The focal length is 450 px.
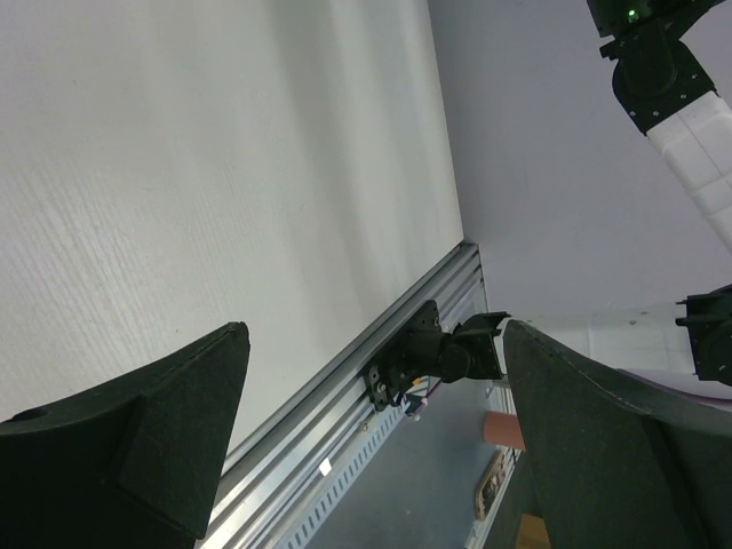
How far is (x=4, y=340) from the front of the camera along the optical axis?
0.854 feet

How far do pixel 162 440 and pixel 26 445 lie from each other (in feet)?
0.12

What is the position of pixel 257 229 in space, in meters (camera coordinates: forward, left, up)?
(0.418, 0.107, 0.043)

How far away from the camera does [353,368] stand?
1.792 ft

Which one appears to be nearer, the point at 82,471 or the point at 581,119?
the point at 82,471

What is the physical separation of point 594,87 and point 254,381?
2.048 feet

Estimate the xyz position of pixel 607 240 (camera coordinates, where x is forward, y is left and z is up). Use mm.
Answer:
(739, -393, 57)

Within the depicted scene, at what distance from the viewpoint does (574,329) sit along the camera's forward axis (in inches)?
18.93

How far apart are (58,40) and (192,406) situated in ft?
0.96

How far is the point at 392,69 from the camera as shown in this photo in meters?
0.60

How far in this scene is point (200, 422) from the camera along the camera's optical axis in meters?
0.11

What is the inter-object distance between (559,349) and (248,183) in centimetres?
35.1

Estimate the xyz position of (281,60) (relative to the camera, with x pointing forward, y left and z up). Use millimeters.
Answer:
(435, 88, 211)

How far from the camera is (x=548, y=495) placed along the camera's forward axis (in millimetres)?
110

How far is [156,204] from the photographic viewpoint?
0.34 meters

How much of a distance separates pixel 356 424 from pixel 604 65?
60.8 cm

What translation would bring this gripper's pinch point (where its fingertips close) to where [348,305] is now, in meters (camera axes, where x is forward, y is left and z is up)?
(0.387, 0.029, -0.018)

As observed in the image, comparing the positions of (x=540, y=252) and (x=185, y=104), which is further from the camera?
(x=540, y=252)

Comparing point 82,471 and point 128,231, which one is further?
point 128,231

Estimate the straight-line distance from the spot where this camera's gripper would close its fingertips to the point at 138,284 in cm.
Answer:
24.7

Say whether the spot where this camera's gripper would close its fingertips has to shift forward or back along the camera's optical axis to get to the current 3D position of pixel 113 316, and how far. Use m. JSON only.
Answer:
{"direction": "forward", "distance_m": 0.163}

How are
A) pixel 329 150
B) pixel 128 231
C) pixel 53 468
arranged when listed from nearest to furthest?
pixel 53 468 → pixel 128 231 → pixel 329 150

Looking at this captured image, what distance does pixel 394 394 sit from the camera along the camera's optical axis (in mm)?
598

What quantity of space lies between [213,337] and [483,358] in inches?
17.99

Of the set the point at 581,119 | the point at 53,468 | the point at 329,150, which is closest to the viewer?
the point at 53,468

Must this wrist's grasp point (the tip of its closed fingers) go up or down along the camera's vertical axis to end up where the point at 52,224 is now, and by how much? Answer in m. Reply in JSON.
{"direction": "up", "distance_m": 0.051}

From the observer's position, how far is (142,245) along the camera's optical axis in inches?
12.86
